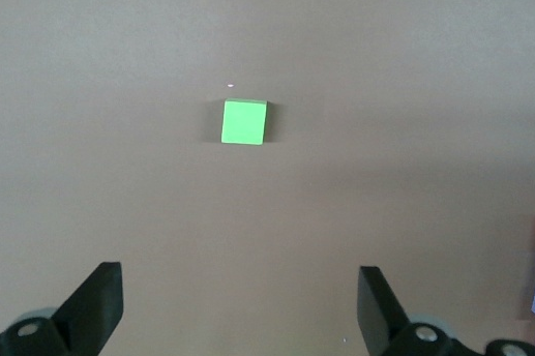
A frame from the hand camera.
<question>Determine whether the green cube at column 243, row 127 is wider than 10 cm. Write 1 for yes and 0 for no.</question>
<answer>0</answer>
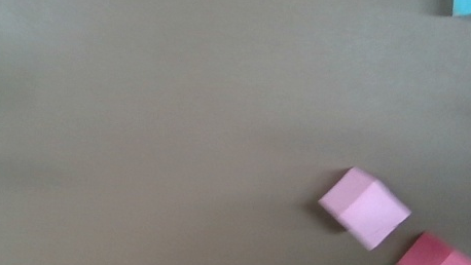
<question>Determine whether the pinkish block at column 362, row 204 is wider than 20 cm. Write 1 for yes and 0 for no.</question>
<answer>0</answer>
